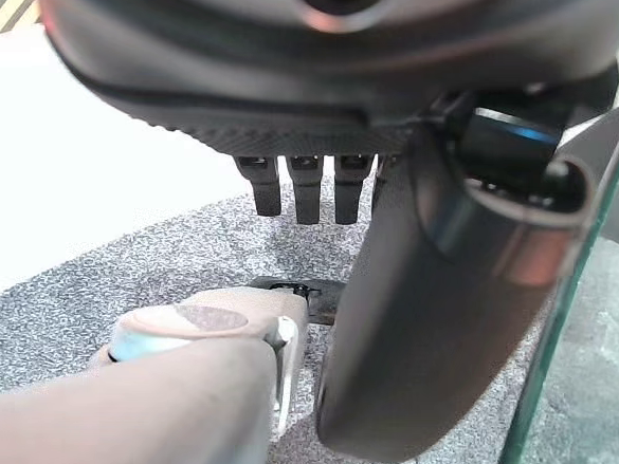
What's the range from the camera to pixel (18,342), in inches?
Roughly 17.6 in.

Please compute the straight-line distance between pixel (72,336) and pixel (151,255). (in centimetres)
15.2 cm or so.

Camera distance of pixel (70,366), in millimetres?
The depth is 446 mm.

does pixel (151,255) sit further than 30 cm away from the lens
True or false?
True.

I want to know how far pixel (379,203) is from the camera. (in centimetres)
Maybe 7.2 cm.

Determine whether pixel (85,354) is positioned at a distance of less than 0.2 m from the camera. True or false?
False.

